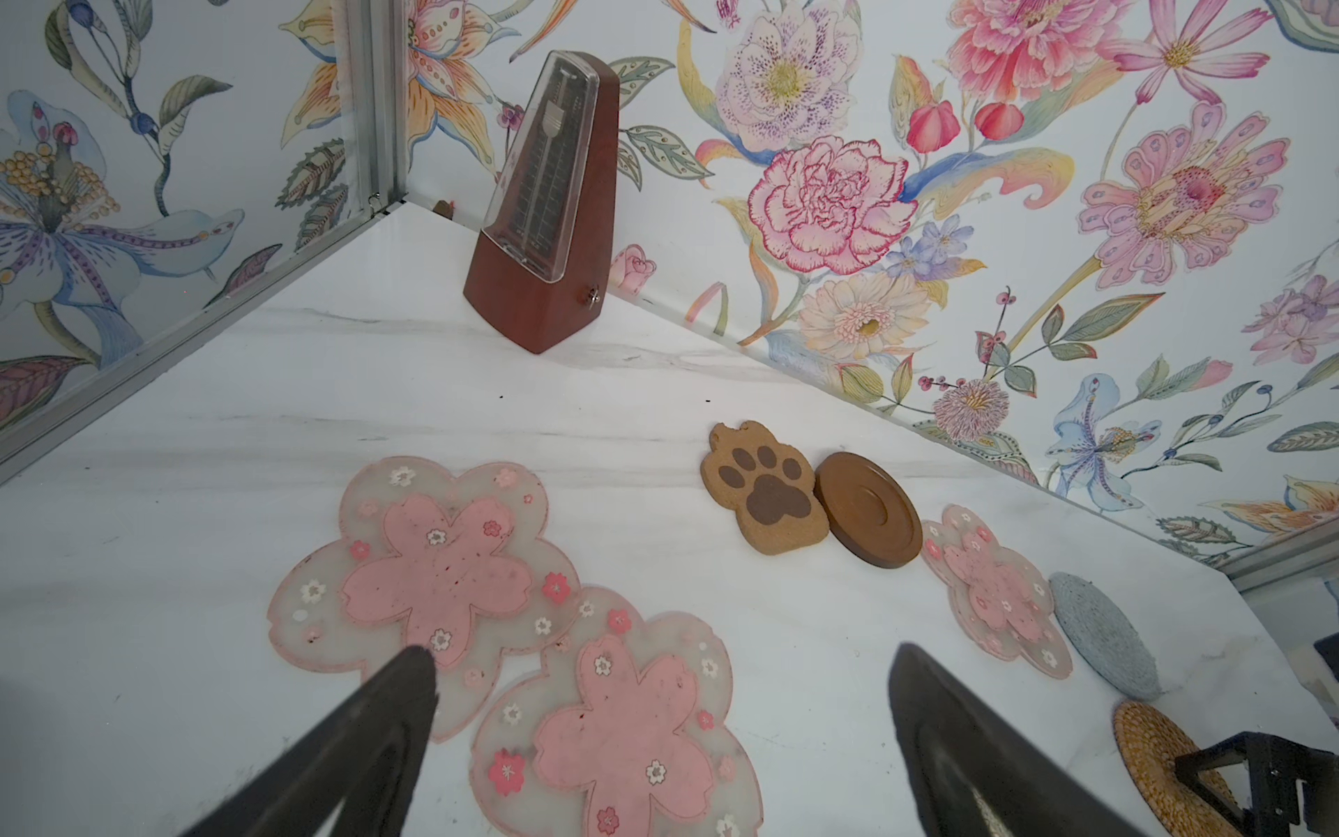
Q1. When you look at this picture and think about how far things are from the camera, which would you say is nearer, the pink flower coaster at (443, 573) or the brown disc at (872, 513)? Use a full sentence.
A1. Of the pink flower coaster at (443, 573) and the brown disc at (872, 513), nearest the camera position is the pink flower coaster.

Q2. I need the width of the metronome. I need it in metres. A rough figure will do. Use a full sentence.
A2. Width-wise, the metronome comes in at 0.09 metres.

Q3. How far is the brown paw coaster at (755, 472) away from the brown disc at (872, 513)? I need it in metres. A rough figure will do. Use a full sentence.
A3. The estimated distance from the brown disc at (872, 513) to the brown paw coaster at (755, 472) is 0.12 metres.

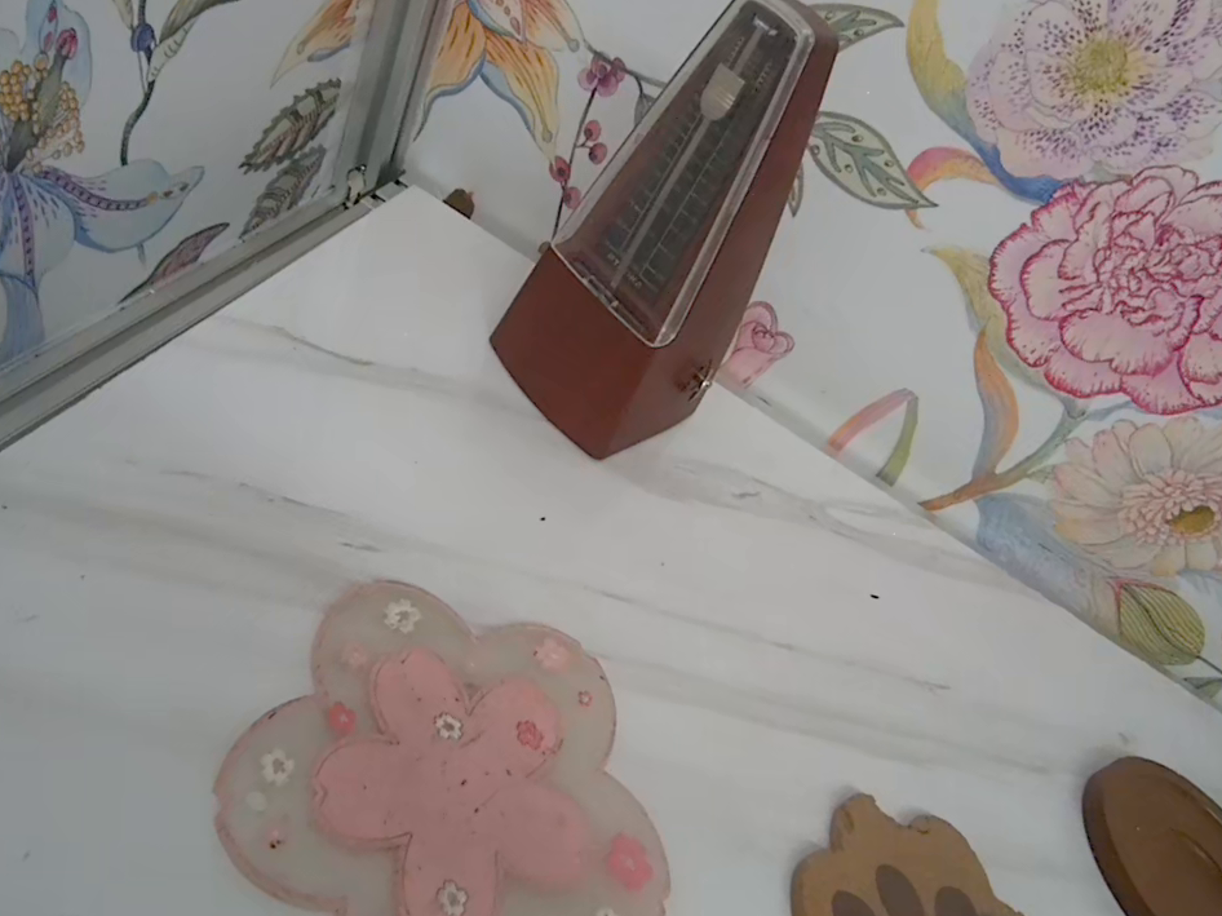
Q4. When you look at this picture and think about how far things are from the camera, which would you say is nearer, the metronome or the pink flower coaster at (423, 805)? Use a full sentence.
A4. Of the metronome and the pink flower coaster at (423, 805), nearest the camera position is the pink flower coaster.

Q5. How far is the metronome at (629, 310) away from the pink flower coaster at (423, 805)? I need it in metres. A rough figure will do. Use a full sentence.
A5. The estimated distance from the pink flower coaster at (423, 805) to the metronome at (629, 310) is 0.24 metres.

